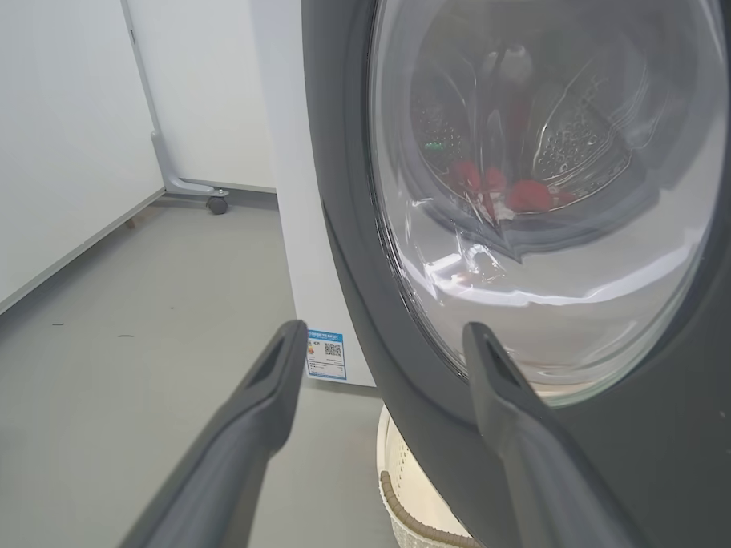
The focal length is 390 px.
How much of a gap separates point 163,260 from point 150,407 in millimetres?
414

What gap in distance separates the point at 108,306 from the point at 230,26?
2.141 feet

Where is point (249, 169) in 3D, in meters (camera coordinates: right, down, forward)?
(-0.309, -0.281, 1.064)

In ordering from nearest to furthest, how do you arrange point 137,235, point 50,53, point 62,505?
1. point 62,505
2. point 50,53
3. point 137,235

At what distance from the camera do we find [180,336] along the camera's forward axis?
0.738m

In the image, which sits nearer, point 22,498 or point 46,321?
point 22,498

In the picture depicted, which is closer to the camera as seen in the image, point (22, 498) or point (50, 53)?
point (22, 498)

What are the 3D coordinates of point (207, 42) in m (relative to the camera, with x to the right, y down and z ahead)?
(-0.361, -0.527, 0.889)

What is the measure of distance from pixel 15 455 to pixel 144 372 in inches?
7.46

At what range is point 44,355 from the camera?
0.705 metres

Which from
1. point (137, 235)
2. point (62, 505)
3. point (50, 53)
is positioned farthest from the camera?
point (137, 235)

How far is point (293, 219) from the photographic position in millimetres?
451

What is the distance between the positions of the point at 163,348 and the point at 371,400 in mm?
387

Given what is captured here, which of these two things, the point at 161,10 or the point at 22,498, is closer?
the point at 22,498

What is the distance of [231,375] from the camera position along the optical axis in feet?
2.163

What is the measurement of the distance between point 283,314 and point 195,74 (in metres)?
0.630

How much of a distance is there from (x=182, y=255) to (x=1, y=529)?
1.936ft

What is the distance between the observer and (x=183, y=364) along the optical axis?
68.4 centimetres

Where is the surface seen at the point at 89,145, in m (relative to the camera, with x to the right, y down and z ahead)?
(-0.601, -0.281, 0.865)

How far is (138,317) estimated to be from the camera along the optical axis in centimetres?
78.3

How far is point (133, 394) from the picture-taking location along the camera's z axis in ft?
2.090

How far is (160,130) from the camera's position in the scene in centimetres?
105.1

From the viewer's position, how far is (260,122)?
0.974m
